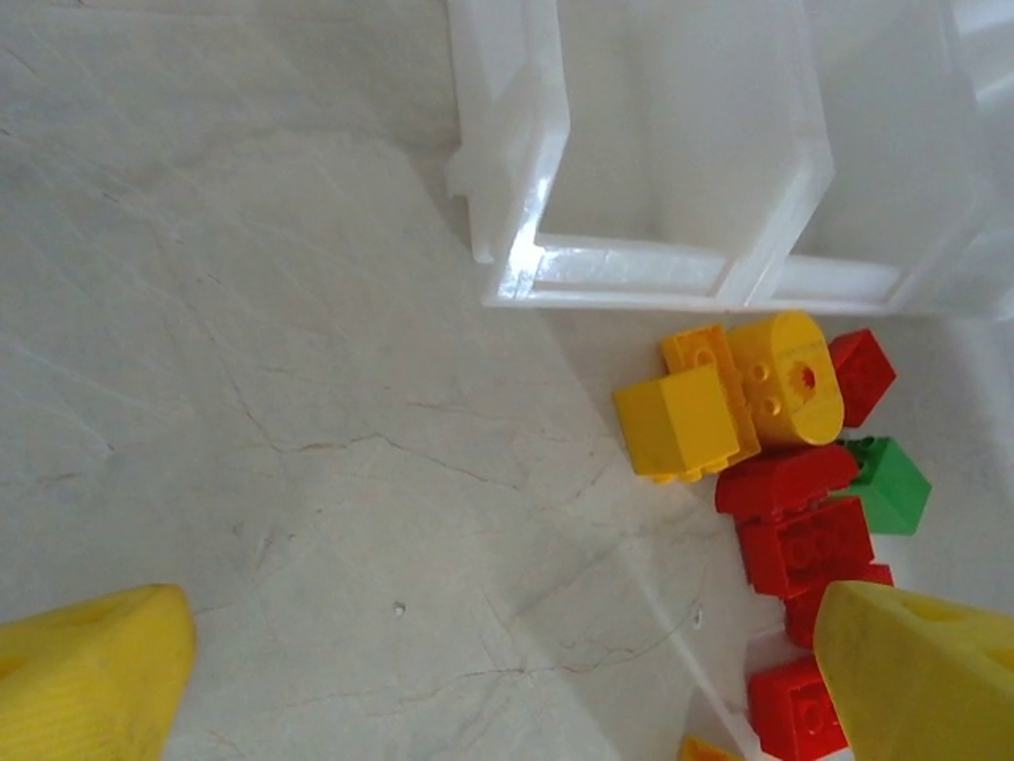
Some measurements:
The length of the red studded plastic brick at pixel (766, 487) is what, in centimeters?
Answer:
approx. 6.7cm
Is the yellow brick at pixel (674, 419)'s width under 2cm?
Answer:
nope
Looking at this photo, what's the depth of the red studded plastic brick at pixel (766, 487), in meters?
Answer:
approx. 0.266m
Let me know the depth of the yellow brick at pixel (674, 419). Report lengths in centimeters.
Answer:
approx. 24.5cm
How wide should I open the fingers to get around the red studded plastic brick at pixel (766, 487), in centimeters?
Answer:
approx. 2.5cm
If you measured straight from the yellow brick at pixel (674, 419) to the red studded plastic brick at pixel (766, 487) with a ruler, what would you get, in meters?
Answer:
approx. 0.059m
